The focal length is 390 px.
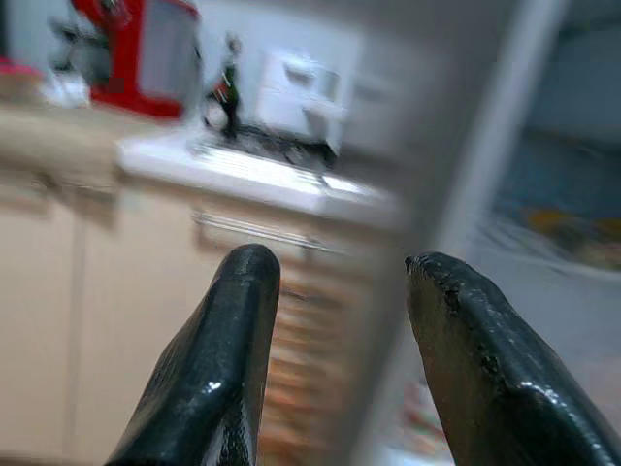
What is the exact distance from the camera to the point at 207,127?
3.258 ft

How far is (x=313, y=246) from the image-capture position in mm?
652

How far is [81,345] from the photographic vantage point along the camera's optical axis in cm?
70.6

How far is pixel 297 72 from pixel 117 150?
43.9cm

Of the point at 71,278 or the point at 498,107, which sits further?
the point at 71,278

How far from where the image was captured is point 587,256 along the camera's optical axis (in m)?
0.310

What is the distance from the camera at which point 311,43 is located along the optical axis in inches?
39.02

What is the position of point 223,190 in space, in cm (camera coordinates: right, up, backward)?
(-13.6, 6.0, -62.1)

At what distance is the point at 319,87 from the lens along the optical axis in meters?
0.870

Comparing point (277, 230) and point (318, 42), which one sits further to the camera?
point (318, 42)

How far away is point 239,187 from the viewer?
24.42 inches

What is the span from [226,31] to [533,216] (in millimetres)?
884

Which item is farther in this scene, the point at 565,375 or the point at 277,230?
the point at 277,230

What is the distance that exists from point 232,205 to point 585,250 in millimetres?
474

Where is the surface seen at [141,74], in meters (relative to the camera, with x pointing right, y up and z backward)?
(-0.372, 0.342, -0.865)

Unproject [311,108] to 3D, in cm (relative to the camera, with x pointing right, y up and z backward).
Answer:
(0.6, 26.5, -86.2)

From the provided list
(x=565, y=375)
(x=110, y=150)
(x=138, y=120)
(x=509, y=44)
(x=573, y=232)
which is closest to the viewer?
(x=565, y=375)

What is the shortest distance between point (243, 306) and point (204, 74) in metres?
1.066

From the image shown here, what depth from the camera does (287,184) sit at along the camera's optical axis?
62.4cm

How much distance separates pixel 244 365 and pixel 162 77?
3.174 feet

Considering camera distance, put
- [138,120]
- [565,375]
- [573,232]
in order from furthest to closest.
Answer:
[138,120]
[573,232]
[565,375]

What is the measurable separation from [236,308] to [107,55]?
98.3cm

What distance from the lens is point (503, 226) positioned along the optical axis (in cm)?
35.6
